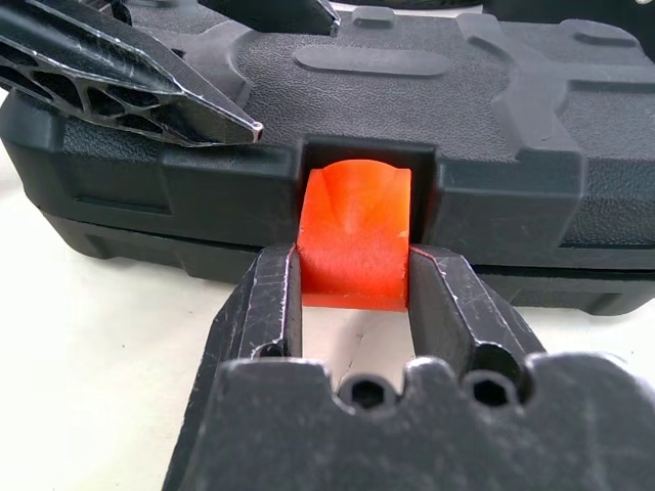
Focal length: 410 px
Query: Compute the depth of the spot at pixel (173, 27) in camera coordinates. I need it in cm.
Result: 16.0 centimeters.
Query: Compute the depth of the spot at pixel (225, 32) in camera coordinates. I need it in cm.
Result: 15.9 centimeters.
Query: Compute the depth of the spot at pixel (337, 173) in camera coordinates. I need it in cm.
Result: 11.0 centimeters.
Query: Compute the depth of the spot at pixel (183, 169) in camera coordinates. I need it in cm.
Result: 11.0 centimeters.
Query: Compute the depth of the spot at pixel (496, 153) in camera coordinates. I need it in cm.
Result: 10.8 centimeters.
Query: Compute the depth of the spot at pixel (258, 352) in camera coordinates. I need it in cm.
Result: 6.3 centimeters.
